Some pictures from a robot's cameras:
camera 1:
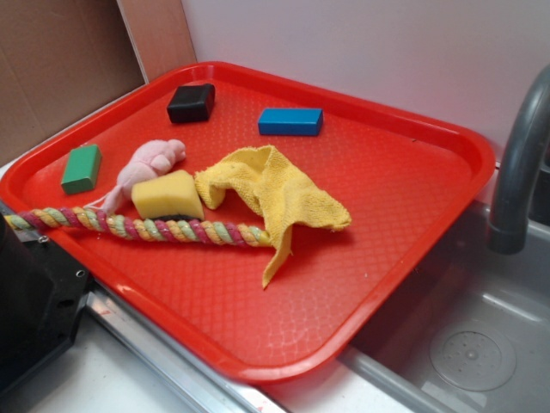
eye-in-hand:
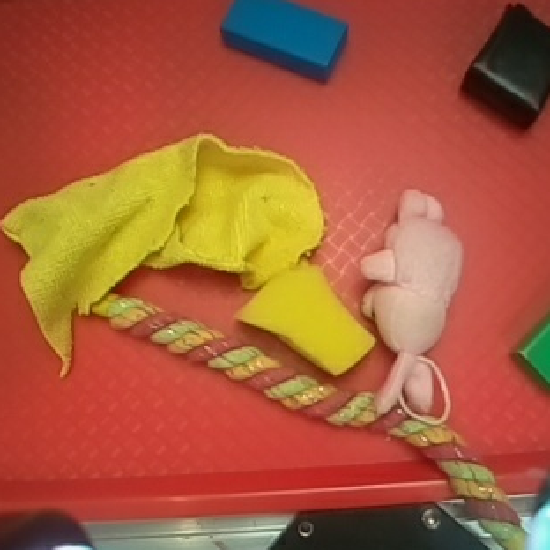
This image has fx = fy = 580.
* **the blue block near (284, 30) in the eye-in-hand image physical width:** 3.4 cm
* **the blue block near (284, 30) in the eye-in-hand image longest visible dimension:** 6.1 cm
